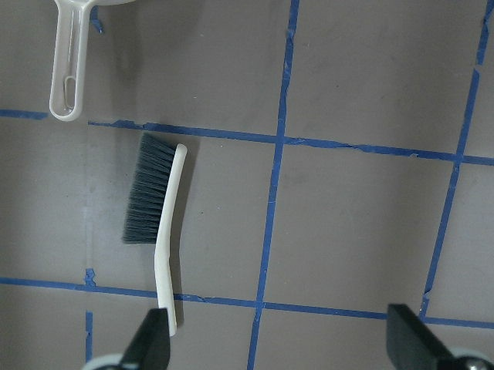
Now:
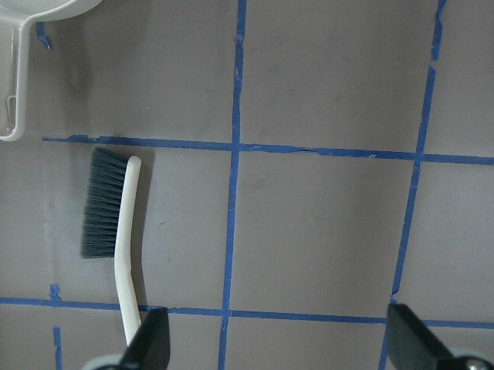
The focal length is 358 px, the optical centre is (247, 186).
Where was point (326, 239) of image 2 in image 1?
[363, 235]
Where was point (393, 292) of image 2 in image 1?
[426, 291]
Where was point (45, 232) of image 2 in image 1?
[84, 216]
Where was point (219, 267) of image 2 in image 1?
[255, 259]
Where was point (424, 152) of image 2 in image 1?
[465, 153]
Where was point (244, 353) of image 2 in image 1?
[274, 346]
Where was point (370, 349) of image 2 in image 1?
hidden
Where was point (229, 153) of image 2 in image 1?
[273, 145]
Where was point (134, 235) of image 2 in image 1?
[173, 223]
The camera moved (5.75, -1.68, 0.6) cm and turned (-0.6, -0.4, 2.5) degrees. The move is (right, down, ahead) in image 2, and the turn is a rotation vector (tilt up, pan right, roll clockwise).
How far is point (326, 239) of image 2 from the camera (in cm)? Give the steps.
Same point in image 1: (363, 235)
Lens distortion: small
Corrected for the turn = (363, 235) rotated by (0.6, 0.4, -2.5) degrees = (368, 226)
Disparity in x = 368 - 326 = 42 px
Pixels from centre = 368 - 247 = 121 px
Depth = (focal length * move right - pixels from centre * move ahead) / disparity = (358 * 5.75 - 121 * 0.6) / 42 = (2058.5 - 72.6) / 42 = 1985.9 / 42 = 47.3 cm
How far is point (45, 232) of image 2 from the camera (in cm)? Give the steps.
Same point in image 1: (84, 216)
Lens distortion: small
Corrected for the turn = (84, 216) rotated by (0.6, 0.4, -2.5) degrees = (89, 219)
Disparity in x = 89 - 45 = 44 px
Pixels from centre = 89 - 247 = -158 px
Depth = (focal length * move right - pixels from centre * move ahead) / disparity = (358 * 5.75 - (-158) * 0.6) / 44 = (2058.5 - (-94.8)) / 44 = 2153.3 / 44 = 48.9 cm
